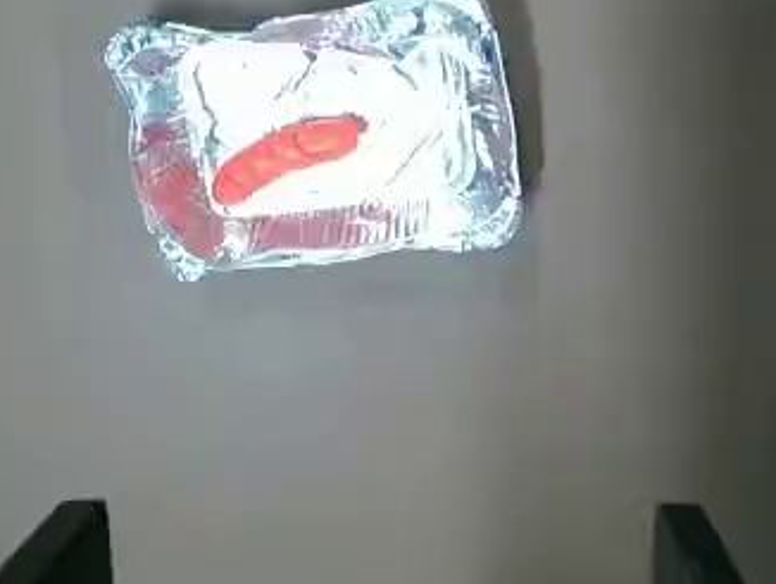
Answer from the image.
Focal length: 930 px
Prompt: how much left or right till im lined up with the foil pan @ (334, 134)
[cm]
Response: Left: 6.1 centimetres.

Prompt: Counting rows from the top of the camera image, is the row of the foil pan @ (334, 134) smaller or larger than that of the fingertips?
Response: Smaller.

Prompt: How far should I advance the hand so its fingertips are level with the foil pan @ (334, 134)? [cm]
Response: 41.4 centimetres.

